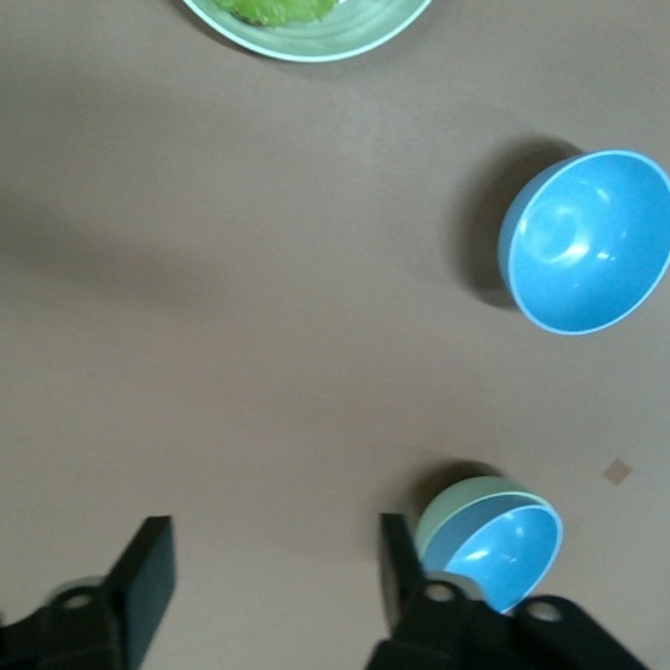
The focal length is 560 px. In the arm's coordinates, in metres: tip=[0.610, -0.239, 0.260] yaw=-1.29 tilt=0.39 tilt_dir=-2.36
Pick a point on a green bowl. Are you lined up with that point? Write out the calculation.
Green bowl: at (381, 5)
Spot straight below the gripper: (223, 265)
Error right in the image ≈ 0.112 m
Error up in the image ≈ 0.163 m
Image right, in the arm's axes = (cos(yaw), sin(yaw)) = (cos(-1.29), sin(-1.29)) = (0.277, -0.961)
Image up, in the arm's axes = (-sin(yaw), cos(yaw)) = (0.961, 0.277)
Move = error right × image right + error up × image up = 0.112 × (0.277, -0.961) + 0.163 × (0.961, 0.277) = (0.188, -0.062) m
Goal = tip + move = (0.610, -0.239) + (0.188, -0.062) = (0.798, -0.301) m
Distance to move = √(0.188² + (-0.062)²) = 0.198 m
Lined up (within 0.02 m)? 0.198 ≥ 0.02, so no
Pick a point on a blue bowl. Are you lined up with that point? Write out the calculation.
Blue bowl: at (589, 229)
Spot straight below the gripper: (223, 265)
Error right in the image ≈ 0.284 m
Error up in the image ≈ 0.011 m
Image right, in the arm's axes = (cos(yaw), sin(yaw)) = (cos(-1.29), sin(-1.29)) = (0.277, -0.961)
Image up, in the arm's axes = (-sin(yaw), cos(yaw)) = (0.961, 0.277)
Move = error right × image right + error up × image up = 0.284 × (0.277, -0.961) + 0.011 × (0.961, 0.277) = (0.089, -0.270) m
Goal = tip + move = (0.610, -0.239) + (0.089, -0.270) = (0.699, -0.509) m
Distance to move = √(0.089² + (-0.270)²) = 0.284 m
Lined up (within 0.02 m)? 0.284 ≥ 0.02, so no
